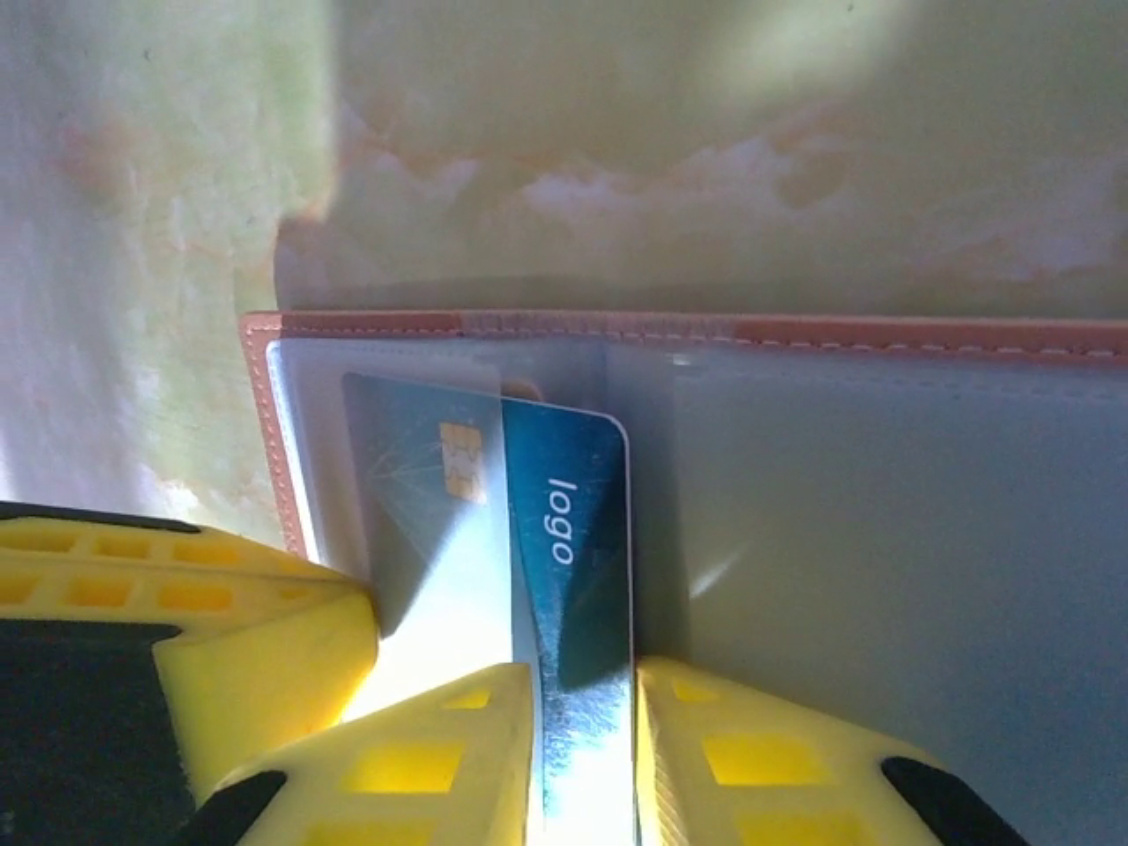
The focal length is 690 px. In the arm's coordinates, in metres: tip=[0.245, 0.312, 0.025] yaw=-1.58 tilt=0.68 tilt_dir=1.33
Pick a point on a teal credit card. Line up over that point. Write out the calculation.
Teal credit card: at (448, 459)
Where the gripper would land: (595, 680)
Offset right in the picture: about -0.026 m
Offset up in the picture: about 0.028 m
Picture right, in the arm's axes = (cos(yaw), sin(yaw)) = (cos(-1.58), sin(-1.58)) = (-0.009, -1.000)
Picture up, in the arm's axes = (-sin(yaw), cos(yaw)) = (1.000, -0.009)
Move = offset right * picture right + offset up * picture up = -0.026 * (-0.009, -1.000) + 0.028 * (1.000, -0.009) = (0.028, 0.026) m
Target = tip + move = (0.245, 0.312) + (0.028, 0.026) = (0.273, 0.338) m
Distance to move = sqrt(0.028^2 + 0.026^2) = 0.038 m
Lined up before moving (within 0.02 m)? 0.038 >= 0.02, so no
